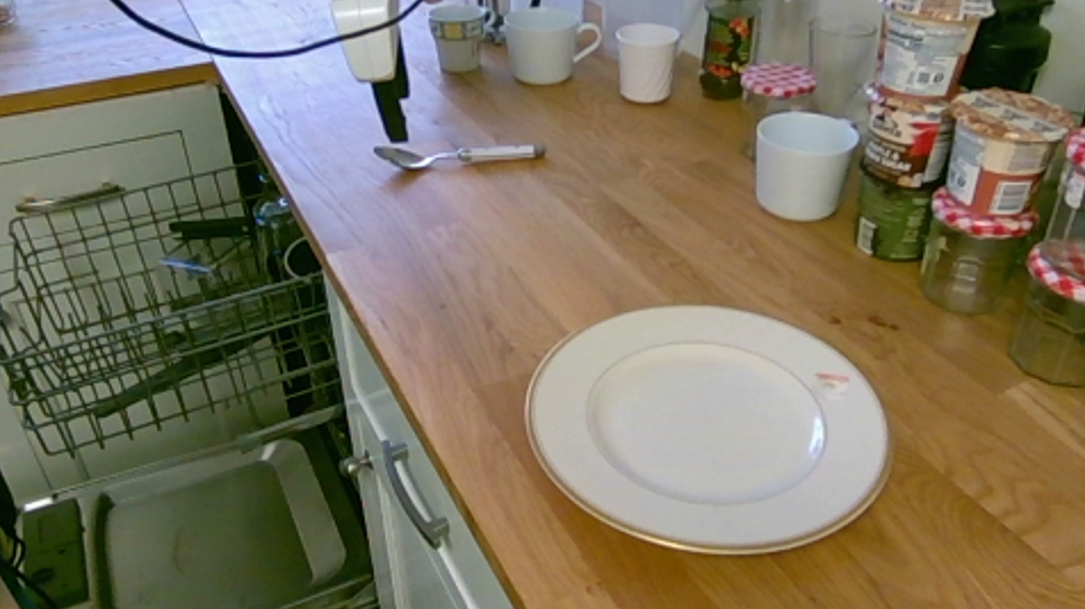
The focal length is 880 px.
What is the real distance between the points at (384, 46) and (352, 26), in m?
0.031
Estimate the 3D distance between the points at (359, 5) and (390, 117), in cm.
13.8
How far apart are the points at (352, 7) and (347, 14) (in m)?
0.007
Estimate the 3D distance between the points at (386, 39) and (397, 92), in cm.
8.5
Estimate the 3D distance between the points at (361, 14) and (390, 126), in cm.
14.5
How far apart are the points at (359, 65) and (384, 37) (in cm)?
3.4
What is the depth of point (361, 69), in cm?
77.0
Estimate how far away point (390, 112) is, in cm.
85.4
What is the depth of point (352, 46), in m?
0.757
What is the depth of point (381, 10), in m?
0.744
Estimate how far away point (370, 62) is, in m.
0.767
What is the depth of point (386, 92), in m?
0.834
